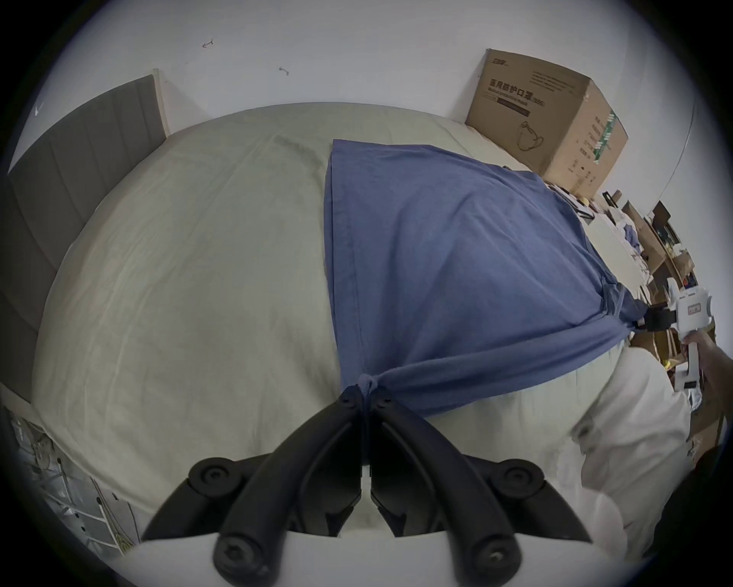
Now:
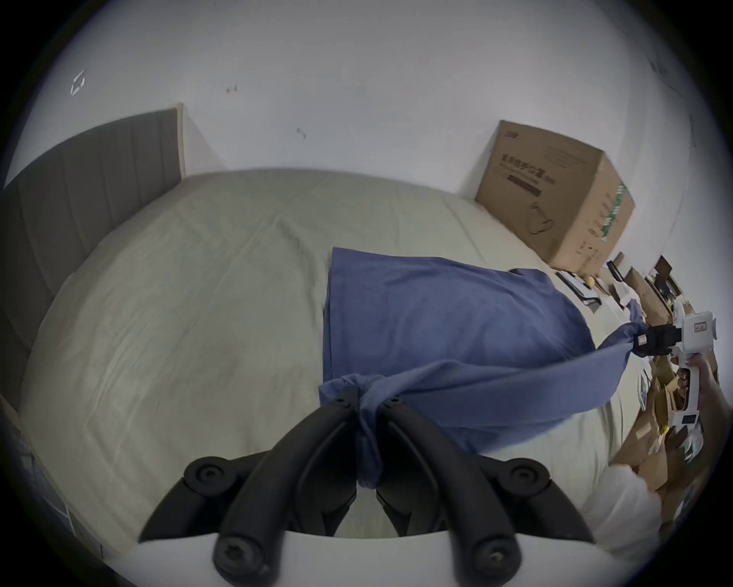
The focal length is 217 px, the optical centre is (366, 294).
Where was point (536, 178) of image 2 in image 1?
[525, 100]
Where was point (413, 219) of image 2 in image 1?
[403, 129]
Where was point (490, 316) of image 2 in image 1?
[483, 192]
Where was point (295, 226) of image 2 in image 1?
[292, 138]
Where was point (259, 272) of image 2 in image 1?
[264, 168]
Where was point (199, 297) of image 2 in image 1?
[209, 195]
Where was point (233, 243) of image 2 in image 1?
[235, 157]
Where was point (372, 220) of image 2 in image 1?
[364, 129]
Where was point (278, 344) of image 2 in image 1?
[290, 208]
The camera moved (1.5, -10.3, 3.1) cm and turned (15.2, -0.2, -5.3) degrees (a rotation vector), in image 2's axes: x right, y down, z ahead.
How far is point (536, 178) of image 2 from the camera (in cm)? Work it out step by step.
Match in image 1: (525, 100)
Lens distortion: too large to triangulate
Estimated depth ≈ 62.8 cm
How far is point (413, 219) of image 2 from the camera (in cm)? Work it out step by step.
Match in image 1: (403, 129)
Lens distortion: too large to triangulate
Estimated depth ≈ 56.6 cm
